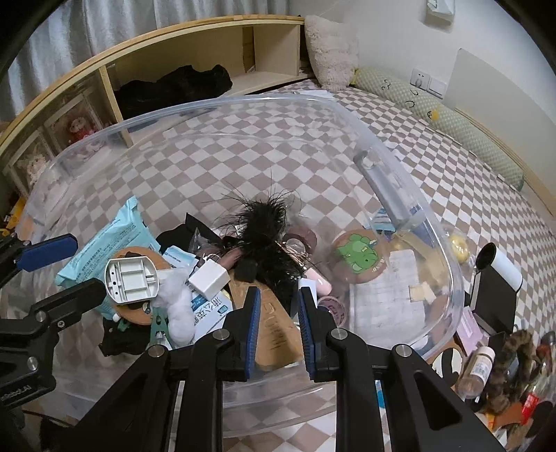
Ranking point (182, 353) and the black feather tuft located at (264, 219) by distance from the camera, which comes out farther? In terms of distance to the camera, between point (182, 353) and the black feather tuft located at (264, 219) the larger belongs to the black feather tuft located at (264, 219).
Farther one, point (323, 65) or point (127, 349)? Depth comparison of point (323, 65) and point (127, 349): the farther is point (323, 65).
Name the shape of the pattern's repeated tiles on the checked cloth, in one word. Square
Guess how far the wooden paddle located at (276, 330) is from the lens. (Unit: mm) Looking through the camera, the wooden paddle located at (276, 330) is about 158 millimetres away.
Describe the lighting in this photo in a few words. Bright, soft and fairly even
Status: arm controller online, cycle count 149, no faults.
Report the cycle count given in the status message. The cycle count is 149.
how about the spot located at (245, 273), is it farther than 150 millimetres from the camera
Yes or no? yes
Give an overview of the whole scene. A large clear plastic bin holding a jumble of small items sits on a grey-and-white checked cloth. Black gripper fingers reach in from the left and bottom edges, and more assorted objects lie to the right of the bin. A curved wooden shelf and a padded bumper stand near the wall behind.
